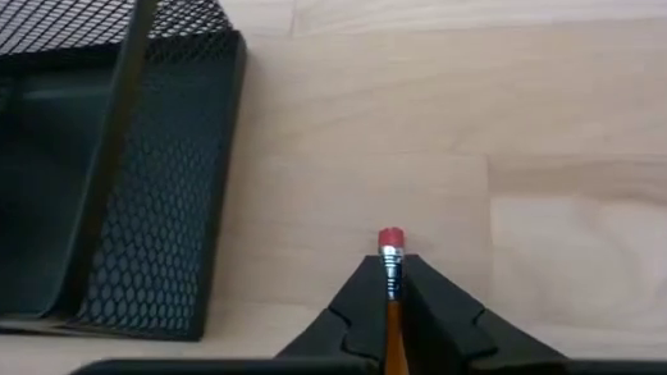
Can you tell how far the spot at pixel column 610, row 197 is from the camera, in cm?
10.6 centimetres.
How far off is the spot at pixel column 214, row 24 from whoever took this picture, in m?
0.130 metres.
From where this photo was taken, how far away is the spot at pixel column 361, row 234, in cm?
11.6 centimetres.
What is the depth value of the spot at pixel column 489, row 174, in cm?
11.5 centimetres.
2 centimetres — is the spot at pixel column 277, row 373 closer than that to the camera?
No.
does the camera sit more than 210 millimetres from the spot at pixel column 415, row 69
No.
